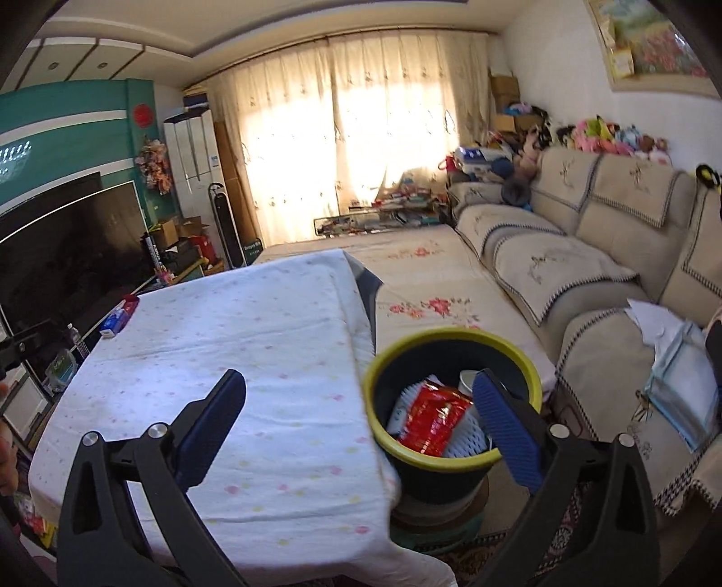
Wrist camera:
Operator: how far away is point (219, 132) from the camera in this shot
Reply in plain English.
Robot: Relative to the camera, point (219, 132) sits at a depth of 243.3 centimeters.
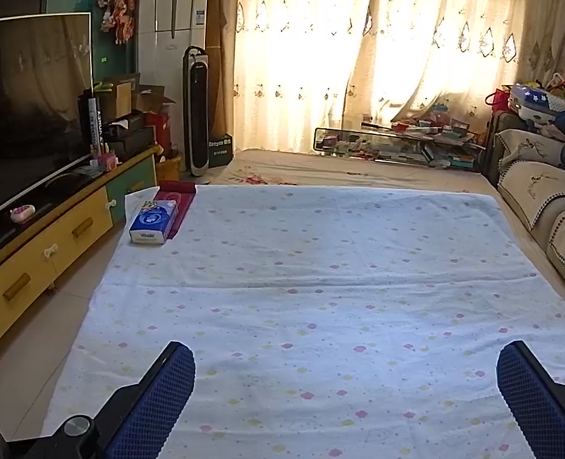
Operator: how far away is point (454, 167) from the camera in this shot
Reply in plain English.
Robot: Relative to the camera, point (454, 167) sits at a depth of 255.3 centimeters.
